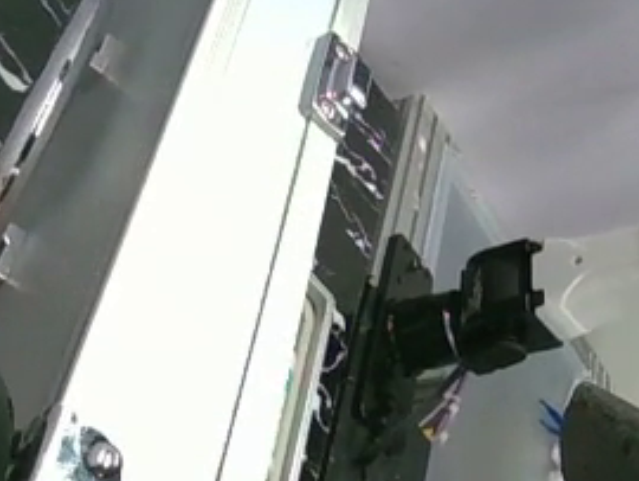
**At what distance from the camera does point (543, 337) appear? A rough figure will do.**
Around 28 inches

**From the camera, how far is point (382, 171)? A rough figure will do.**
Around 34 inches

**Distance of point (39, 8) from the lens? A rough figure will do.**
Around 21 inches

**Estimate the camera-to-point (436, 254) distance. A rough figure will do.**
Around 36 inches

